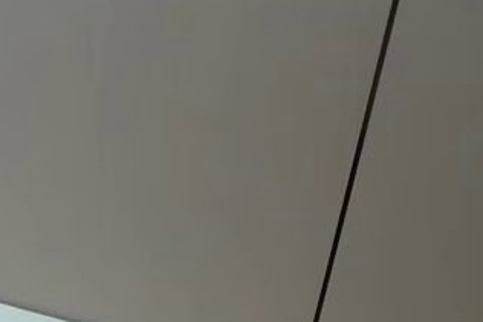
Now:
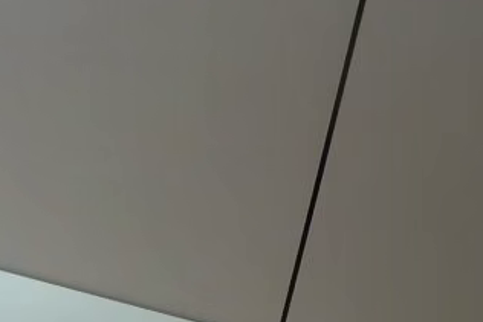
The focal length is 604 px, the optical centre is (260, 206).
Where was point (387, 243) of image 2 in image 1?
[411, 280]
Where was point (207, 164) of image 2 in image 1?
[228, 202]
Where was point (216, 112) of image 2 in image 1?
[237, 150]
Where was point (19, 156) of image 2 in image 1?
[39, 195]
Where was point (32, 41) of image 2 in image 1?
[54, 83]
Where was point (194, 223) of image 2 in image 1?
[215, 261]
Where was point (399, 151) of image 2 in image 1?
[423, 189]
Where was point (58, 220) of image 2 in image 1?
[79, 259]
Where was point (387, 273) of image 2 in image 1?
[411, 311]
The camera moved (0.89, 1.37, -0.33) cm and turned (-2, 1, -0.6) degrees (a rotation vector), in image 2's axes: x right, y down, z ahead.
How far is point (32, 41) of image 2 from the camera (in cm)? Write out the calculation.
Match in image 1: (54, 83)
Lens distortion: small
Without the rotation = (54, 83) rotated by (2, -1, 0.6) degrees = (42, 58)
Shift in y = 58 - 41 = 17 px
Pixels from centre = 58 - 206 = -148 px
Depth = (focal length · move down - pixels from centre · move ahead) / shift = (604 · 1.37 - (-148) · (-0.33)) / 17 = (827.48 - 48.84) / 17 = 778.64 / 17 = 45.8 cm
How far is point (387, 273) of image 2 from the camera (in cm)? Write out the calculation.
Match in image 1: (411, 311)
Lens distortion: small
Without the rotation = (411, 311) rotated by (2, -1, 0.6) degrees = (398, 291)
Shift in y = 291 - 273 = 18 px
Pixels from centre = 291 - 206 = 85 px
Depth = (focal length · move down - pixels from centre · move ahead) / shift = (604 · 1.37 - 85 · (-0.33)) / 18 = (827.48 - (-28.05)) / 18 = 855.53 / 18 = 47.5 cm
